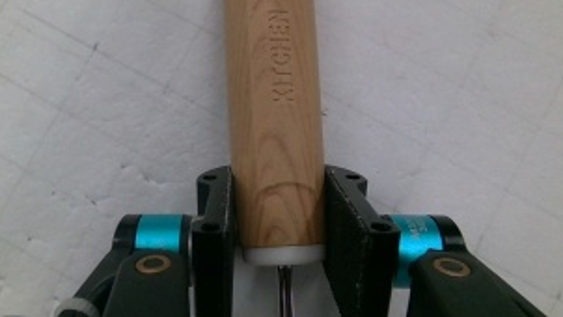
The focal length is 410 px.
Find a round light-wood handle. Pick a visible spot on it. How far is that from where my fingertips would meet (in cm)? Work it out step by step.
Where the fingertips would meet: at (273, 207), depth ≈ 11.4 cm
Round light-wood handle: at (273, 97), depth ≈ 8.5 cm
Ahead = object depth − fingertip depth = 8.5 − 11.4 = -2.9 cm
Right of the fingertips ≈ -0.2 cm
Down from the fingertips ≈ -2.5 cm
Distance = √(ahead² + right² + down²) = √((-2.9)² + (-0.2)² + (-2.5)²) = 3.8 cm
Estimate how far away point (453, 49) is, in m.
0.11
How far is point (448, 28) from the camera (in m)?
0.11
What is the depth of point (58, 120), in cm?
11.3
